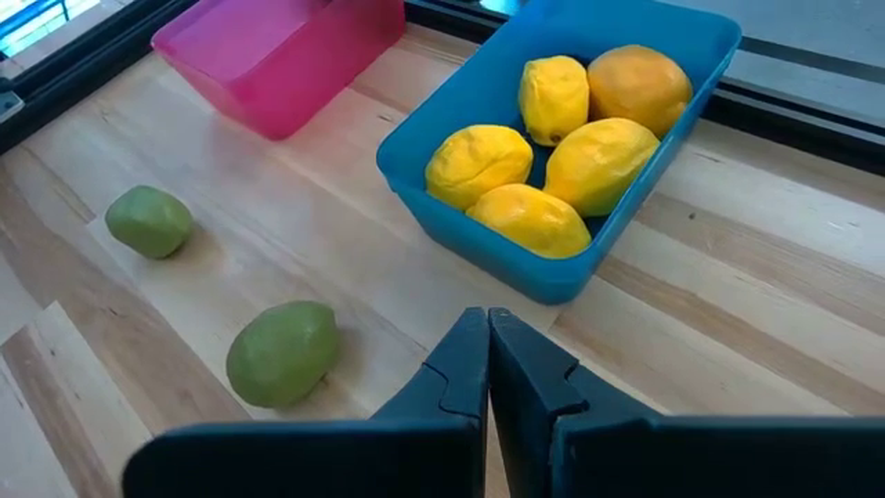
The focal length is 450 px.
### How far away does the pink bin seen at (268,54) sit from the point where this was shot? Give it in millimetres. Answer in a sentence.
The distance between the lens and the pink bin seen at (268,54) is 327 millimetres.

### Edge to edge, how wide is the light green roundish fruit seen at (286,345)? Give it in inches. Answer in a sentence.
The light green roundish fruit seen at (286,345) is approximately 2.4 inches in width.

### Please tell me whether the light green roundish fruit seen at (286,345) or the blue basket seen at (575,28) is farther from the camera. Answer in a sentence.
In this photo, of the light green roundish fruit seen at (286,345) and the blue basket seen at (575,28), the more distant one is the blue basket.

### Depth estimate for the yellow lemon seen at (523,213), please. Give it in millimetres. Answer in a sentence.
The camera is separated from the yellow lemon seen at (523,213) by 225 millimetres.

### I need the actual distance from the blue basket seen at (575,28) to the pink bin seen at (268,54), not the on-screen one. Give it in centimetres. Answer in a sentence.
Taking depth into account, the blue basket seen at (575,28) and the pink bin seen at (268,54) are 22.0 centimetres apart.

